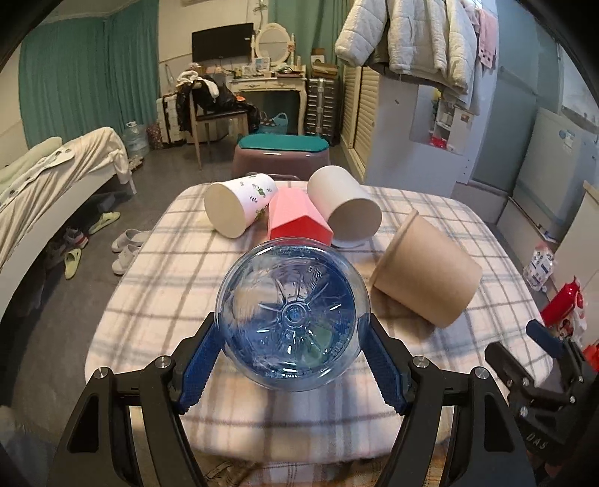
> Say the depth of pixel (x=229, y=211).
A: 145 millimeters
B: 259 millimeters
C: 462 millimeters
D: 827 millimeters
B
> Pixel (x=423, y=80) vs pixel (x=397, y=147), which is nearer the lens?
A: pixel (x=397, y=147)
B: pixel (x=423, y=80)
B
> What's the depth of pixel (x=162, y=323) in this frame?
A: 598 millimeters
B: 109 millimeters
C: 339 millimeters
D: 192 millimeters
D
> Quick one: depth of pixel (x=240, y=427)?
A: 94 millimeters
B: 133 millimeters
B
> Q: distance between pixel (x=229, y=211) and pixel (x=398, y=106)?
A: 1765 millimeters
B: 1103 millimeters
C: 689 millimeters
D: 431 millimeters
B
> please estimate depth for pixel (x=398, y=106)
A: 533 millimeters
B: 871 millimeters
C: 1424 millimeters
B
